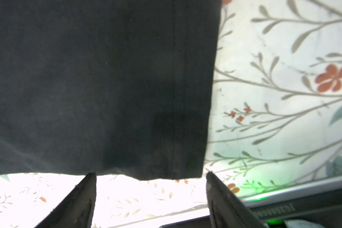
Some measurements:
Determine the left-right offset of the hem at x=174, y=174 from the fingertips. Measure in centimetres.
1.9 centimetres to the right
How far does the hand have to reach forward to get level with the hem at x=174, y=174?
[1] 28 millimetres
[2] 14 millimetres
[2]
